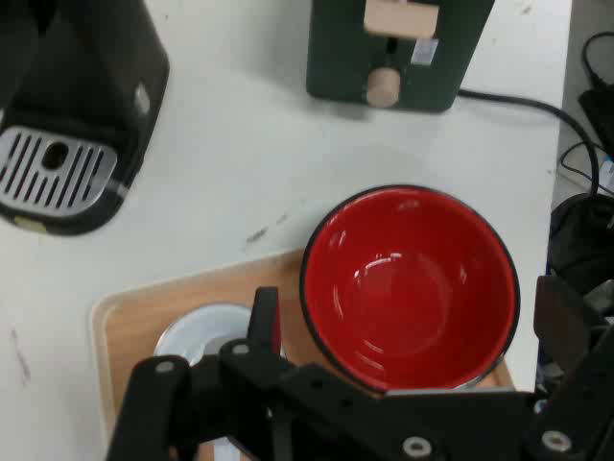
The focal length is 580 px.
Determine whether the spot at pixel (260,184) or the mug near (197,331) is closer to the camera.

mug near (197,331)

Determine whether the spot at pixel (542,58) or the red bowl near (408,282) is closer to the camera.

red bowl near (408,282)

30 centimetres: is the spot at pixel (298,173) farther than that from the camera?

yes

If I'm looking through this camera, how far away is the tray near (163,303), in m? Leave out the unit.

0.466

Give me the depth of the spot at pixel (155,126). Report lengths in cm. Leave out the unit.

52.7

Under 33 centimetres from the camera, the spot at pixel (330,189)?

no

